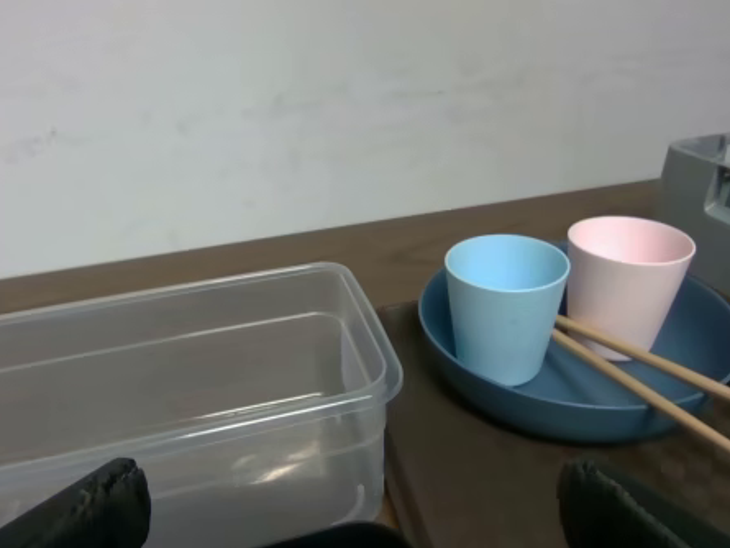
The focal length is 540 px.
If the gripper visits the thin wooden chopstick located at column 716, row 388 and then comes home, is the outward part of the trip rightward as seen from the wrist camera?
yes

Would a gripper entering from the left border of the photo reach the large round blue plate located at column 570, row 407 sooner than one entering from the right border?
no

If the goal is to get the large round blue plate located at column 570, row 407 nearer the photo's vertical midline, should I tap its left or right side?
right

